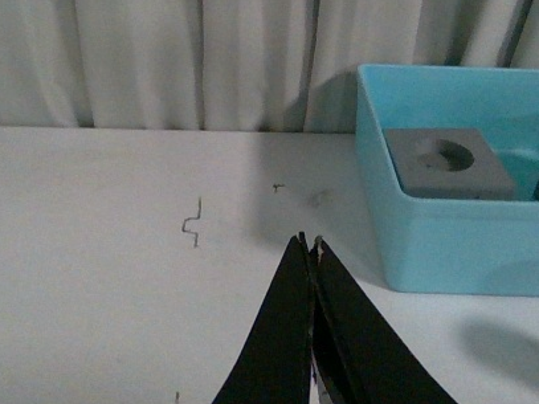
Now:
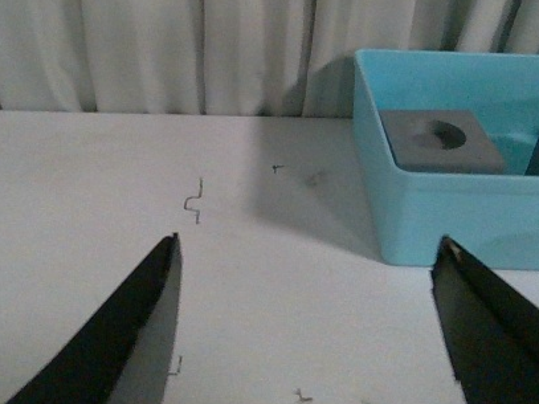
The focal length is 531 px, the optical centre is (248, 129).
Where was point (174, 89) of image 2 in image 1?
[172, 104]
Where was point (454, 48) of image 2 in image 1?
[460, 62]
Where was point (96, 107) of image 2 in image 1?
[92, 123]
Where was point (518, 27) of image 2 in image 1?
[525, 40]
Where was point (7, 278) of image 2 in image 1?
out of view
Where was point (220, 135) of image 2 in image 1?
[219, 152]
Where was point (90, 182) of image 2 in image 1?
[85, 202]
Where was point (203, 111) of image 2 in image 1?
[202, 127]
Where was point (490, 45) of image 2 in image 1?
[497, 58]
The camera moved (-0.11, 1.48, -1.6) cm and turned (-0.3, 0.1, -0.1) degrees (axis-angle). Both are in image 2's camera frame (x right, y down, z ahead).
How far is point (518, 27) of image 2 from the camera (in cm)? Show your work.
Same point in image 1: (525, 40)
Lens distortion: small
With the camera's turn undone = (525, 40) rotated by (0.3, -0.1, 0.1) degrees = (524, 38)
Shift in y = 38 - 27 = 11 px
Pixels from centre = 38 - 129 = -91 px
Depth = (focal length · move down - pixels from centre · move ahead) / shift = (531 · 1.48 - (-91) · (-1.6)) / 11 = (785.88 - 145.6) / 11 = 640.28 / 11 = 58.2 cm
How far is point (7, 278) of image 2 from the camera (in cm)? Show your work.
Same point in image 1: out of view, so can't triangulate
Depth ≈ 43.2 cm
